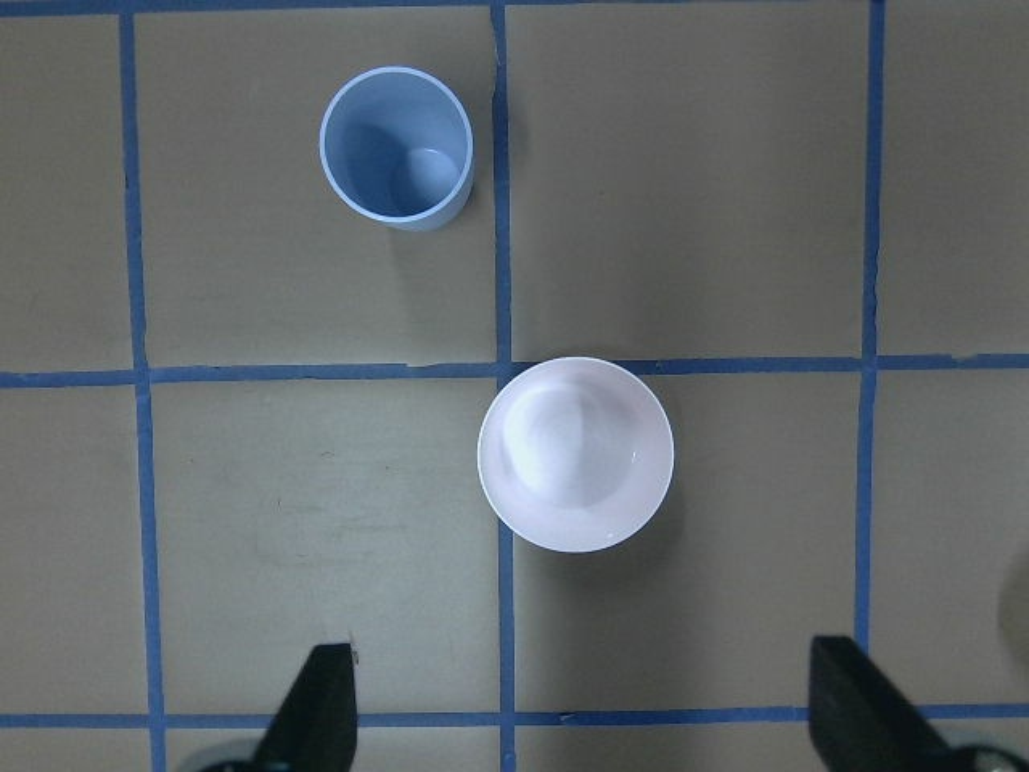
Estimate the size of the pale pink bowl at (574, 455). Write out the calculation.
True size ≈ 12.0 cm
Opposite edges: (478, 455), (674, 455)
Apparent size = 674 - 478 = 196 px
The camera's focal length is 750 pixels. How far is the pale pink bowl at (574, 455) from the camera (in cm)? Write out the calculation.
Depth = focal length × true size / apparent size = 750 × 12.0 / 196 = 45.9 cm
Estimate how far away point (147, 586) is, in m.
0.506
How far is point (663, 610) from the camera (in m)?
0.504
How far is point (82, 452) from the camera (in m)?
0.500
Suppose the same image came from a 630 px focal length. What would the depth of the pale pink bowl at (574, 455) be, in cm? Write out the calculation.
Depth = focal length × true size / apparent size = 630 × 12.0 / 196 = 38.6 cm
